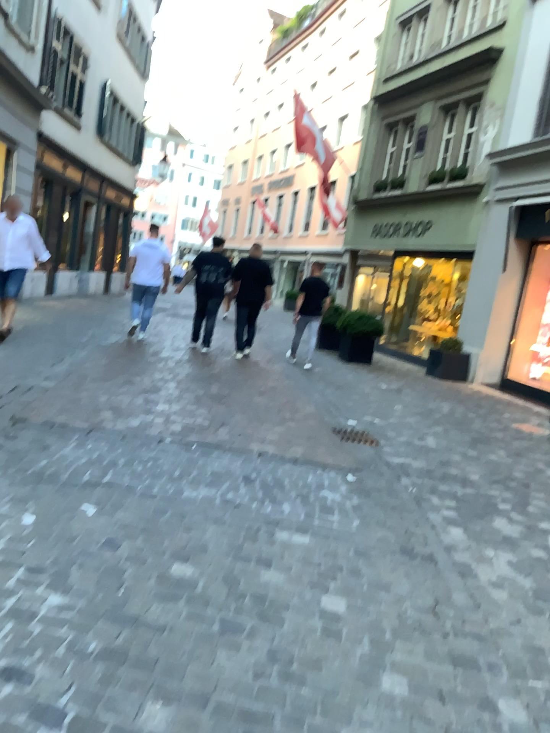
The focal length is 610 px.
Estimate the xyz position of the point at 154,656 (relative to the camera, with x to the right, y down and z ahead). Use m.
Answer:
(-0.39, 0.96, 1.98)

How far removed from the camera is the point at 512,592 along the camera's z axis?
2973mm

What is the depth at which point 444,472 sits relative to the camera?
16.4 feet

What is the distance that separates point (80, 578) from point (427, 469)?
3304mm

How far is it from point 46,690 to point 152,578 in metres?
0.74

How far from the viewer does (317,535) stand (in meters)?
3.22

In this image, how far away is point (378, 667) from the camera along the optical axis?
215 centimetres

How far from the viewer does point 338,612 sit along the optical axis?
8.09ft

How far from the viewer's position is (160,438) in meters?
4.55

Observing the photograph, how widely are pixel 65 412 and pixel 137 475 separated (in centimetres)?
146

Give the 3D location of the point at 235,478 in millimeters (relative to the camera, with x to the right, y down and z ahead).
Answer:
(-249, 764, 3896)

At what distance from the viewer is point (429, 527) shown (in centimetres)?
371

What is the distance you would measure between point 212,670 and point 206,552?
827mm

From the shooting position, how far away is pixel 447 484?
15.4 ft

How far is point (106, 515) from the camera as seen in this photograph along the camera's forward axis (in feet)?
9.81

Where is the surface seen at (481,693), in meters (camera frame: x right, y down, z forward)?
(0.72, 1.16, 2.12)

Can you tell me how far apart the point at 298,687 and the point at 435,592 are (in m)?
1.10
